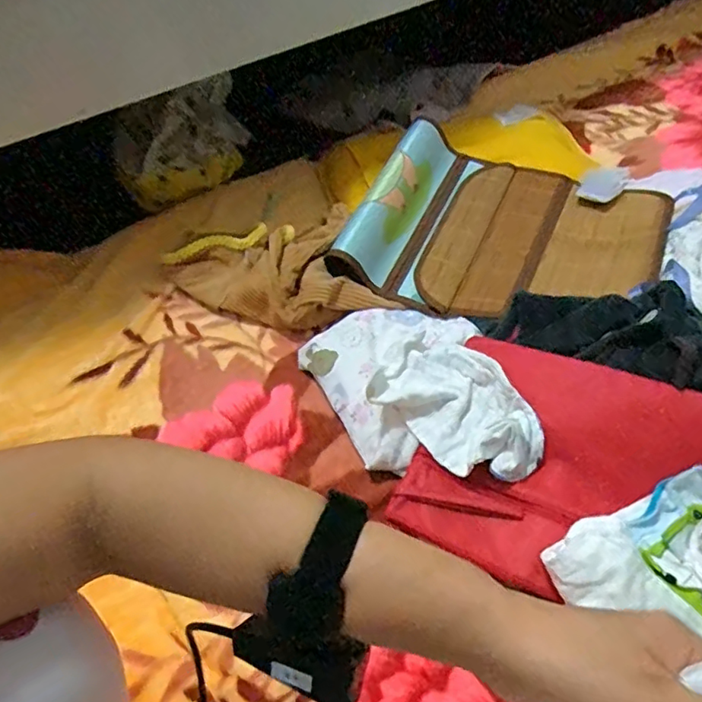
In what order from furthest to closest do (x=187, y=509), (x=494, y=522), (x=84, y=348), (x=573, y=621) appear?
1. (x=84, y=348)
2. (x=494, y=522)
3. (x=187, y=509)
4. (x=573, y=621)

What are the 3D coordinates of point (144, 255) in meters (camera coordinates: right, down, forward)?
(-0.334, -0.155, 0.914)

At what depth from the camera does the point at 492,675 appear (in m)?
0.25

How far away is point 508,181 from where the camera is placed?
88.2cm

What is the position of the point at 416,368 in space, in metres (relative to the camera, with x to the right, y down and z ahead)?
(0.077, 0.021, 0.661)

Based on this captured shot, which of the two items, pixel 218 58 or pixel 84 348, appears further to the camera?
pixel 218 58

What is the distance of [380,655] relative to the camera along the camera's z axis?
0.53m

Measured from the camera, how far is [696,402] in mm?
565

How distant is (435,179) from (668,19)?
0.76 m

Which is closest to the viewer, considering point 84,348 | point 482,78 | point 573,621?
point 573,621

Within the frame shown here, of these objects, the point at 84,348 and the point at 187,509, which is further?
the point at 84,348

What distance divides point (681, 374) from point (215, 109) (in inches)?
30.73

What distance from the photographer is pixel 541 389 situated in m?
0.64

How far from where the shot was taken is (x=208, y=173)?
104.2 centimetres

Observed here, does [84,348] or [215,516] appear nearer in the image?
[215,516]

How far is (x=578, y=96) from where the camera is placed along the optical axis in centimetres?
108.1

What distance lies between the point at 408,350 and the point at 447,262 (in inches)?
7.26

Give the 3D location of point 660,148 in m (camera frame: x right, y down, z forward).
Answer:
(0.538, -0.351, 0.989)

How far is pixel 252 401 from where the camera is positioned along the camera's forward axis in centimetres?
72.1

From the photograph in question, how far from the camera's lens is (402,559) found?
25.9 centimetres

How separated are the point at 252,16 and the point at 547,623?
0.95 metres

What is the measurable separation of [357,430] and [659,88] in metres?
0.93

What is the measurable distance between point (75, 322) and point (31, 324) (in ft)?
0.20
